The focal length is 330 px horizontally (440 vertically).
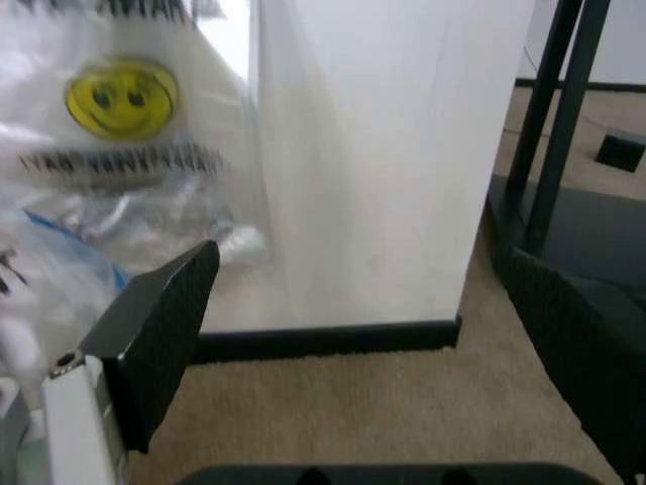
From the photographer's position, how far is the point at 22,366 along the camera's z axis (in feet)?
0.90

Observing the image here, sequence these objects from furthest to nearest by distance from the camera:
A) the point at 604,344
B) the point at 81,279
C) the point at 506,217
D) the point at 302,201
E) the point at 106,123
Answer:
the point at 506,217 → the point at 302,201 → the point at 106,123 → the point at 81,279 → the point at 604,344

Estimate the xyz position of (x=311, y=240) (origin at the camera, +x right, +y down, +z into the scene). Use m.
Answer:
(-0.014, -0.004, 0.524)

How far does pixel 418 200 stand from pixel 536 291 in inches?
17.14

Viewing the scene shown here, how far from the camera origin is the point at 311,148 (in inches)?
18.36

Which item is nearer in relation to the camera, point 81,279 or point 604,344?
point 604,344

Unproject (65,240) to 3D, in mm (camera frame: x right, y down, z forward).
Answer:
(-230, -2, 292)

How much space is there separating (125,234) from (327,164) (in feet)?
0.92

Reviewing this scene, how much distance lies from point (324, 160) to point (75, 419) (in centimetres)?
43.7

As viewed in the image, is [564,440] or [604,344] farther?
[564,440]

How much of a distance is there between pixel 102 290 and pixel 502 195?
40.59 inches

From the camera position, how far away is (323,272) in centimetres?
55.1

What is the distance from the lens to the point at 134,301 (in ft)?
0.28

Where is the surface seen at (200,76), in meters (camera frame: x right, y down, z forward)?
(-0.135, -0.142, 0.367)

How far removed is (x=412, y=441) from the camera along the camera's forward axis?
51.6 centimetres

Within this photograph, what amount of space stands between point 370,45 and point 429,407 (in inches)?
17.36

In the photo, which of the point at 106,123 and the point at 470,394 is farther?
the point at 470,394

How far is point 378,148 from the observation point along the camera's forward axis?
0.48 meters

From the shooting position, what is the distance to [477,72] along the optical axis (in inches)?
17.90

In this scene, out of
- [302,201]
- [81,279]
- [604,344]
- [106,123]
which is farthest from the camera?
[302,201]

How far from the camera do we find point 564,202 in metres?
0.98

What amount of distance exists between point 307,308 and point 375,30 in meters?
0.34

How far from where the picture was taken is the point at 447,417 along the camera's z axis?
544mm
